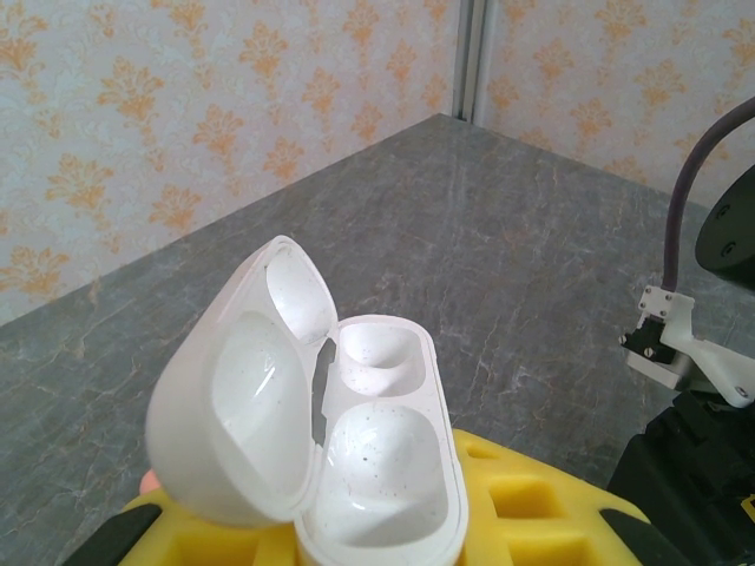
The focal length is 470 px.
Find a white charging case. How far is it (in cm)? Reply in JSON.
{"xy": [268, 433], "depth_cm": 6.2}
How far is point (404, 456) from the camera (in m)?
0.070
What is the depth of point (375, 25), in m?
0.570
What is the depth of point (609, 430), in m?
0.330
